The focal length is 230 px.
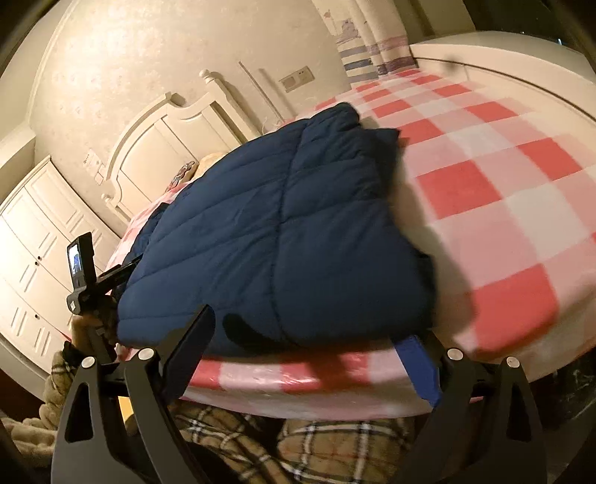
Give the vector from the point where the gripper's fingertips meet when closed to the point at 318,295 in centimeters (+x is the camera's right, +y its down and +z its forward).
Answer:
(0.8, -1.5, -2.9)

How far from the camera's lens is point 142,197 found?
1492 millimetres

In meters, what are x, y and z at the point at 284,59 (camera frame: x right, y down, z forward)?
(-0.073, -0.953, 0.880)

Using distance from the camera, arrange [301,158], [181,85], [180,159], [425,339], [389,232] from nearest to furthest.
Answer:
[425,339] → [389,232] → [301,158] → [181,85] → [180,159]

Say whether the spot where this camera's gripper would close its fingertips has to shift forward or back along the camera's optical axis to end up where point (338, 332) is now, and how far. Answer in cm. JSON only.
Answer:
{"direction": "back", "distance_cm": 3.4}

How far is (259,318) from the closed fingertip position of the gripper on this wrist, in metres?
0.028

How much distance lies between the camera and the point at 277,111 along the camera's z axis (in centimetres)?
109.5

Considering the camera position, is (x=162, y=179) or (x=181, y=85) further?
(x=162, y=179)

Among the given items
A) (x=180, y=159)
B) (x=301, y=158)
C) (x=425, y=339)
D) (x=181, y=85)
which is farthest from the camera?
(x=180, y=159)

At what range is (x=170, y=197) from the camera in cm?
64.8

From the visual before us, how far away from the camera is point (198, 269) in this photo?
5.87 inches

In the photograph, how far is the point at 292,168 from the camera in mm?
165

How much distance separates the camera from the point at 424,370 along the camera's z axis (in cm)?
6.6

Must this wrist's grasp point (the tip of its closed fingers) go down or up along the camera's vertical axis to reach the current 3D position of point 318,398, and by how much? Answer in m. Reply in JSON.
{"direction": "down", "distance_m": 0.053}

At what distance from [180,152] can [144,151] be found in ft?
0.972

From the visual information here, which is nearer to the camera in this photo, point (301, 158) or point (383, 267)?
point (383, 267)

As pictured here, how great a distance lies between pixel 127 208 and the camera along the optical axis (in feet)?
5.188

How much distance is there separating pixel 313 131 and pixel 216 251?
0.137 metres

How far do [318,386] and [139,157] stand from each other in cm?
174.5

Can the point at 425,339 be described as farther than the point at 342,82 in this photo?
No

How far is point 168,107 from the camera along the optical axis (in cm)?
100.2

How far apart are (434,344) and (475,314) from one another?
0.036m

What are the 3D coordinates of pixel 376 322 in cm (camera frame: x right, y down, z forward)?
(3.2, 3.1, 8.8)

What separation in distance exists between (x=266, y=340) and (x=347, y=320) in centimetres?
4.5

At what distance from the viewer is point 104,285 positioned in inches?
9.95

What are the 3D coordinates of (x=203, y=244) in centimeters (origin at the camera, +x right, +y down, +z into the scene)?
(-7.0, -0.2, 15.9)
